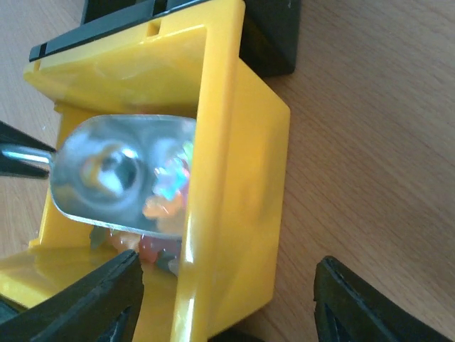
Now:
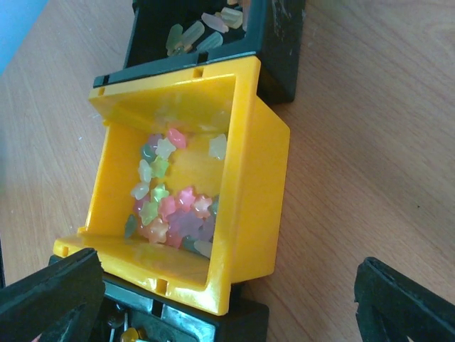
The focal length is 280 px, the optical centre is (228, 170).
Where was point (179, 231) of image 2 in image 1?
[153, 242]
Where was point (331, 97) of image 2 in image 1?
[345, 64]
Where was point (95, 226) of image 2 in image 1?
[51, 237]
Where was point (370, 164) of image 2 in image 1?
[402, 154]
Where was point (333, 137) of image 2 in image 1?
[349, 118]
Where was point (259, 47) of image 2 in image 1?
out of view
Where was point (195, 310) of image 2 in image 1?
out of view
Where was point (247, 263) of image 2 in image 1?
[234, 302]
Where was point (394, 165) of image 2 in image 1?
[438, 156]
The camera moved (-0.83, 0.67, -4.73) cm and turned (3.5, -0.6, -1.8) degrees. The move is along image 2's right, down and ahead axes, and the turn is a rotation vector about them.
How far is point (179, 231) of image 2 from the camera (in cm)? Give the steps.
In image 1: (153, 242)
Lens distortion: small
Corrected for the turn = (153, 242) rotated by (-3.5, 0.6, 1.8) degrees = (152, 258)
Shift in x = 152 - 179 = -27 px
Pixels from centre = 152 - 228 = -76 px
Depth = (focal length * move right - pixels from centre * move ahead) / shift = (280 * (-0.83) - (-76) * (-4.73)) / (-27) = (-232.4 - 359.48) / (-27) = -591.88 / (-27) = 21.9 cm
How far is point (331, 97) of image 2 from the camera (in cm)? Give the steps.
In image 1: (345, 64)
Lens distortion: small
Corrected for the turn = (345, 64) rotated by (-3.5, 0.6, 1.8) degrees = (349, 86)
Shift in x = 349 - 331 = 18 px
Pixels from centre = 349 - 228 = 121 px
Depth = (focal length * move right - pixels from centre * move ahead) / shift = (280 * (-0.83) - 121 * (-4.73)) / 18 = (-232.4 - (-572.33)) / 18 = 339.93 / 18 = 18.9 cm
